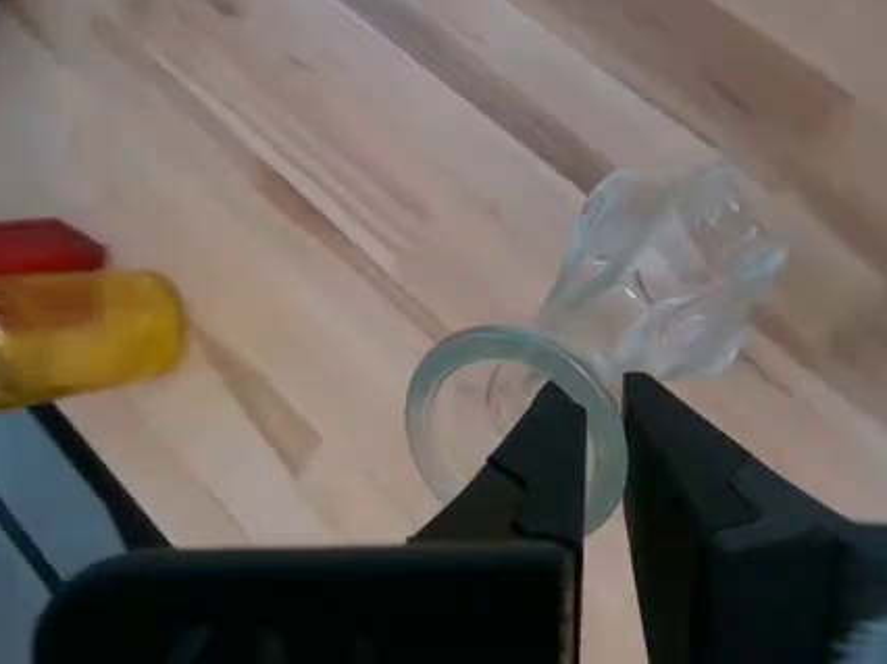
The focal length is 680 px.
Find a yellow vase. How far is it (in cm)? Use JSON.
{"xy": [26, 340], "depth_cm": 30.8}
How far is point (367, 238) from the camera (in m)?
0.326
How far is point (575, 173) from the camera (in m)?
0.282
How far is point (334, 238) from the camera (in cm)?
33.4
